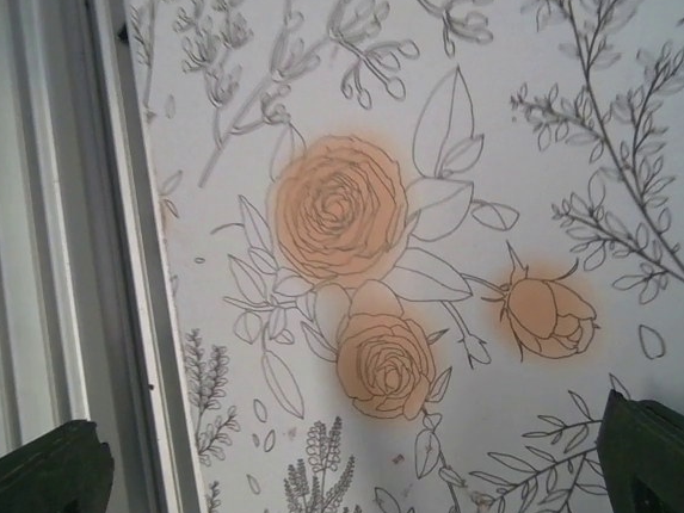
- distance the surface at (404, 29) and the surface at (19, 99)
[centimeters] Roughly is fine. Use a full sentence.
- The distance of the surface at (404, 29) from the surface at (19, 99) is about 15cm.
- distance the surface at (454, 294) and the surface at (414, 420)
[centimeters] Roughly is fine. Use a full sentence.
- The distance of the surface at (454, 294) from the surface at (414, 420) is about 3cm.
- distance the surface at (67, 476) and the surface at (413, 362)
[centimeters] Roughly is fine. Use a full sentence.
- The distance of the surface at (67, 476) from the surface at (413, 362) is about 8cm.
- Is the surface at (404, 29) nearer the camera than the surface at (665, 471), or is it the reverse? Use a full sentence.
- The surface at (404, 29) and the surface at (665, 471) differ in depth, and the closer of them is the surface at (665, 471).
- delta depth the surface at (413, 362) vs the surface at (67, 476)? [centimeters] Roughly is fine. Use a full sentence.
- The difference in camera distance, the surface at (413, 362) minus the surface at (67, 476), is 4cm.
